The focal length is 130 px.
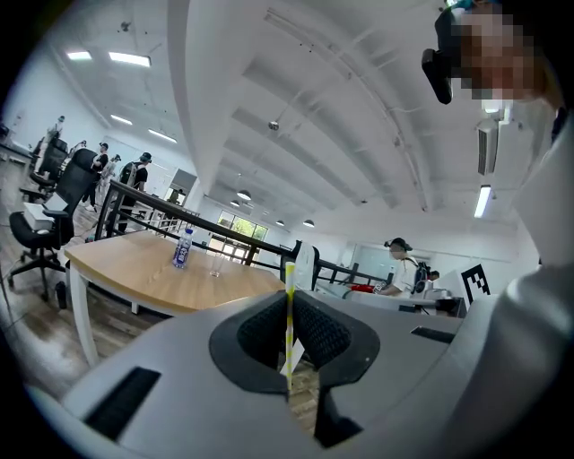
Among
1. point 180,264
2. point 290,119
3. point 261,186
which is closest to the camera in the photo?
point 180,264

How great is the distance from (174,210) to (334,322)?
1441 millimetres

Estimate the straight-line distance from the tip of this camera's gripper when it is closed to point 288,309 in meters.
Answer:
0.019

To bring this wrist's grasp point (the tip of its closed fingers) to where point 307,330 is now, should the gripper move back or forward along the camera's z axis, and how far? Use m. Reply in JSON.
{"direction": "back", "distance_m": 0.028}

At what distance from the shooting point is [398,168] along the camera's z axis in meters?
2.756

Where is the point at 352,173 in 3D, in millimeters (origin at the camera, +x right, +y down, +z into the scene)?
(1997, -1674, 3797)

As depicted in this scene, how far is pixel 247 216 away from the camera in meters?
7.259

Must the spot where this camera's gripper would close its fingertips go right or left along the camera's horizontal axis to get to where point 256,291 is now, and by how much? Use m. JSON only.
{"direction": "left", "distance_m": 0.195}

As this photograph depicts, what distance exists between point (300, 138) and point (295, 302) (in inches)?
157.74

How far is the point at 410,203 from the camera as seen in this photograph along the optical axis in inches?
146.55

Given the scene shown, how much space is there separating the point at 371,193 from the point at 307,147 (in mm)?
2747

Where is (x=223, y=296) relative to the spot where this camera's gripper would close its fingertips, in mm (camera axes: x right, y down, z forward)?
(-302, 262, 436)

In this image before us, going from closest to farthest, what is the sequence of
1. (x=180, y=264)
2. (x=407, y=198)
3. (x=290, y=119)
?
(x=180, y=264), (x=290, y=119), (x=407, y=198)

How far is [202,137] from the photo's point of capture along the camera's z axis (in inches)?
84.29

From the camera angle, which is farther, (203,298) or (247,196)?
(247,196)

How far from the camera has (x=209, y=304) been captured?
1.432ft

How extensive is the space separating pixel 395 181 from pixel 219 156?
19.852 feet

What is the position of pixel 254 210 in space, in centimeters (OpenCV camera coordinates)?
(-184.1, -93.8, 717.6)

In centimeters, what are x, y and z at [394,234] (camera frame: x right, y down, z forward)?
(398.1, 26.3, 434.1)

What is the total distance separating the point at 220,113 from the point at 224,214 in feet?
17.442

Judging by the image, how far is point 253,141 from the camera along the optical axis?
12.709 ft

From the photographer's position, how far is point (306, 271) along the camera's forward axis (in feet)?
4.189

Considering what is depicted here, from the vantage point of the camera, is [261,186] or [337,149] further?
[261,186]

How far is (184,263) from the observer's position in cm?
61.0

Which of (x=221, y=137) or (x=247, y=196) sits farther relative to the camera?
(x=247, y=196)

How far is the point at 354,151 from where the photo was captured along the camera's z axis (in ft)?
9.705

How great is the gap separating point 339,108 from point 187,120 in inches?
104.06
